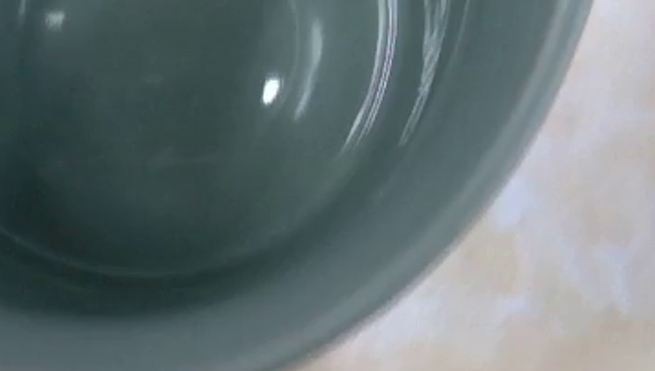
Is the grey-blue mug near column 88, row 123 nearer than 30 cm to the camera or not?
Yes.

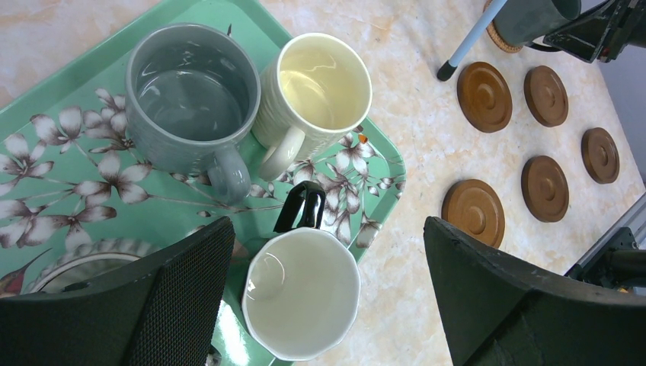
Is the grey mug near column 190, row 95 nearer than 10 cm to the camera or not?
No.

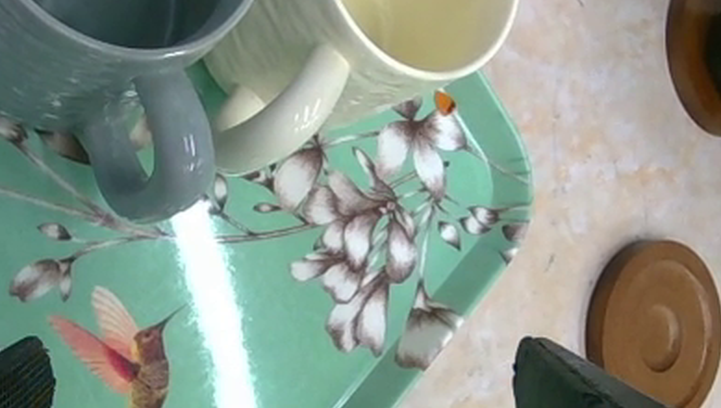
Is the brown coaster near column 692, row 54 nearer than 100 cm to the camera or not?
Yes.

